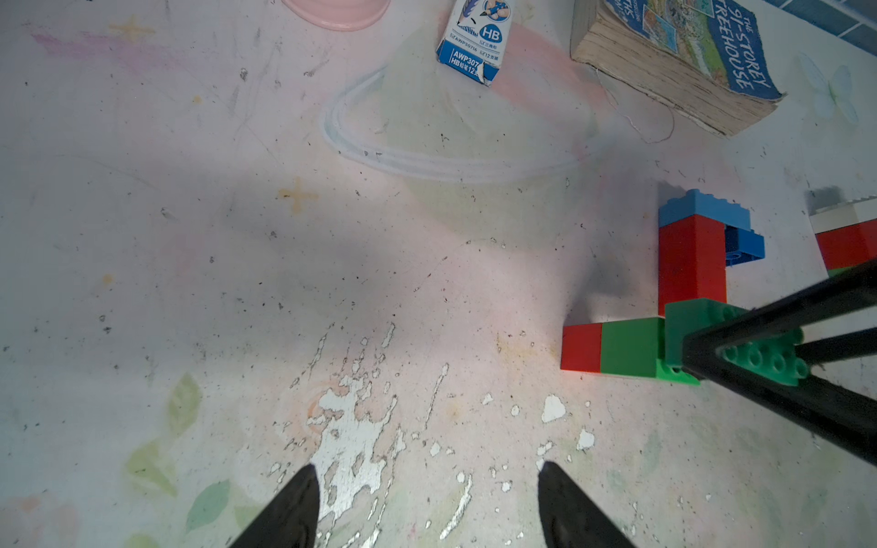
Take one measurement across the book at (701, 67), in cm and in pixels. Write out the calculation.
True span ~ 17.2 cm
Edge pixels: (595, 67), (767, 67)
Span in pixels = 767 - 595 = 172 px
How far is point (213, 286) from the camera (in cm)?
18.7
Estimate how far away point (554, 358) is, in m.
0.236
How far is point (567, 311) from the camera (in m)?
0.245
